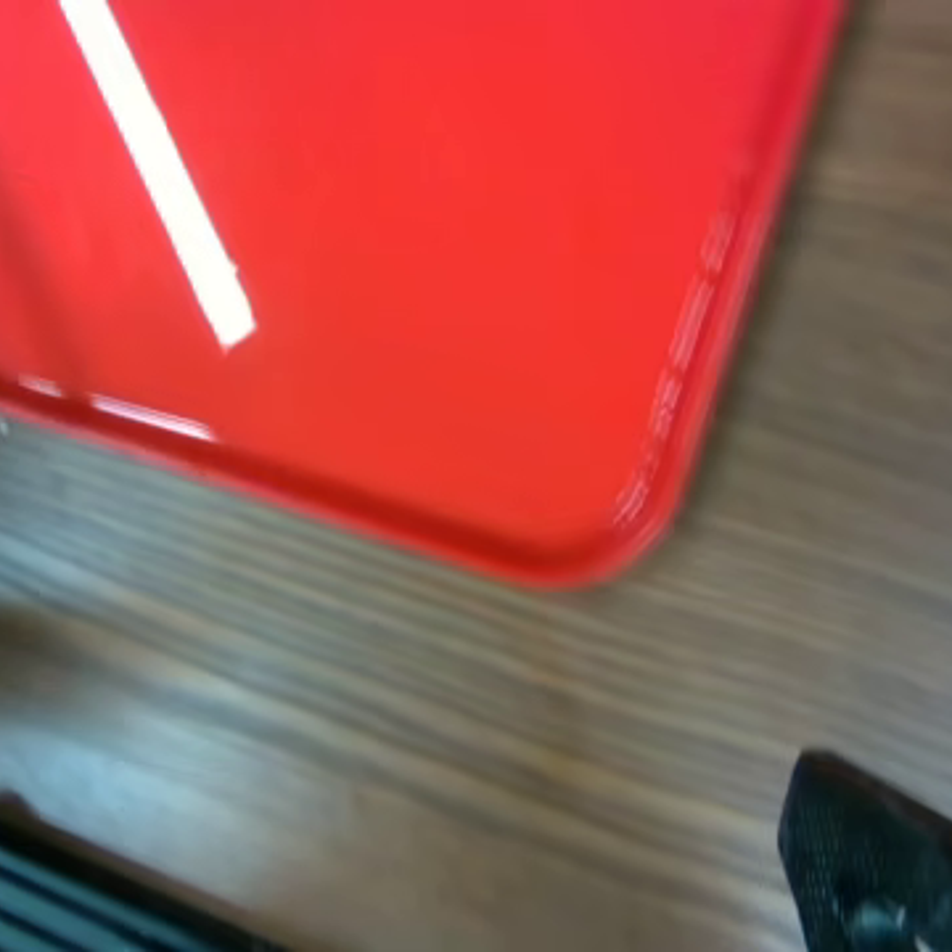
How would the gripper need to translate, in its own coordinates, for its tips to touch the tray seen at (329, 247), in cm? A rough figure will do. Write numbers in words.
left two centimetres; up one centimetre; forward twenty-seven centimetres
